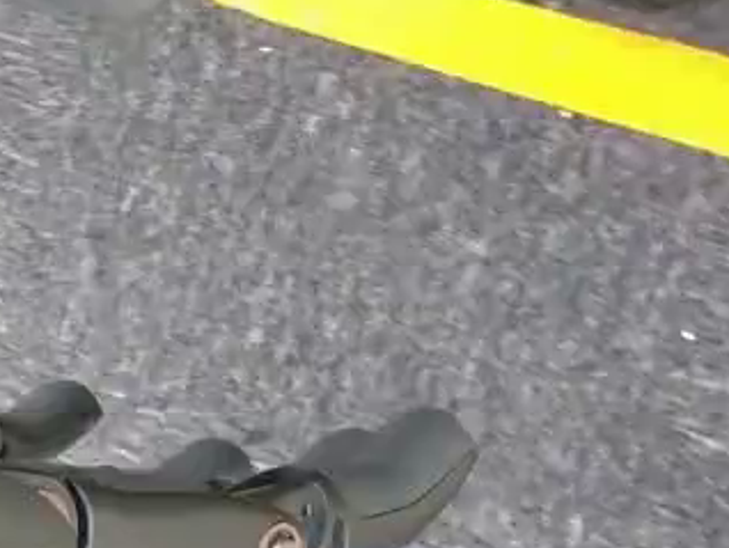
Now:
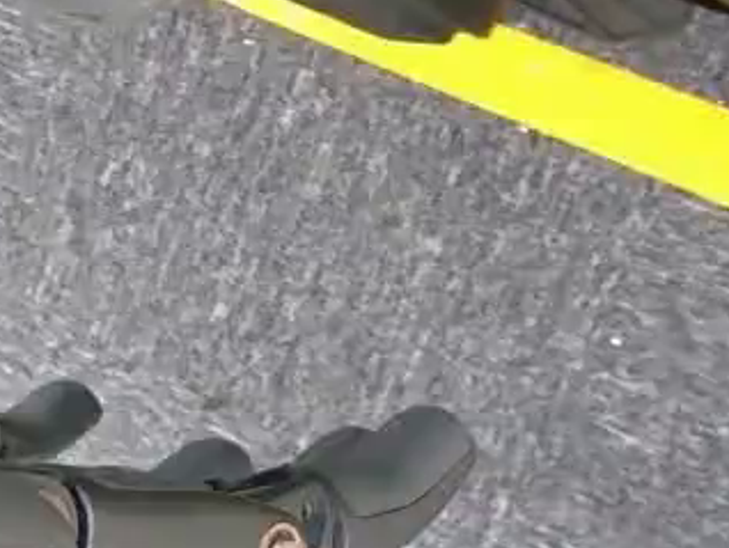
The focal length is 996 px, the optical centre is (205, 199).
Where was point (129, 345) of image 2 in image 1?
[161, 380]
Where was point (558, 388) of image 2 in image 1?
[628, 393]
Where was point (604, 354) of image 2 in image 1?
[676, 351]
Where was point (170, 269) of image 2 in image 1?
[200, 295]
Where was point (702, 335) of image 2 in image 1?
out of view
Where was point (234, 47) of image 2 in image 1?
[252, 56]
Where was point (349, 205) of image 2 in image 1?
[384, 211]
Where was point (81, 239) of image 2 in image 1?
[105, 271]
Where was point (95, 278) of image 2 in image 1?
[121, 312]
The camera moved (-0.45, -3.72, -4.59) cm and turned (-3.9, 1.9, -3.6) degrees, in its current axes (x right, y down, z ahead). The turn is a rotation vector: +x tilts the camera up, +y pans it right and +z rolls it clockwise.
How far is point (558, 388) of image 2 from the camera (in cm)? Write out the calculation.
In image 1: (628, 393)
Lens distortion: small
Corrected for the turn = (628, 393) rotated by (3.9, -1.9, 3.6) degrees = (574, 346)
Shift in y = 346 - 388 = -42 px
Pixels from centre = 346 - 199 = 147 px
Depth = (focal length * move down - pixels from centre * move ahead) / shift = (996 * (-3.72) - 147 * (-4.59)) / (-42) = (-3705.12 - (-674.73)) / (-42) = -3030.39 / (-42) = 72.2 cm
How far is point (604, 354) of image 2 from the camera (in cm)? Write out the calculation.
In image 1: (676, 351)
Lens distortion: small
Corrected for the turn = (676, 351) rotated by (3.9, -1.9, 3.6) degrees = (624, 308)
Shift in y = 308 - 354 = -46 px
Pixels from centre = 308 - 199 = 109 px
Depth = (focal length * move down - pixels from centre * move ahead) / shift = (996 * (-3.72) - 109 * (-4.59)) / (-46) = (-3705.12 - (-500.31)) / (-46) = -3204.81 / (-46) = 69.7 cm
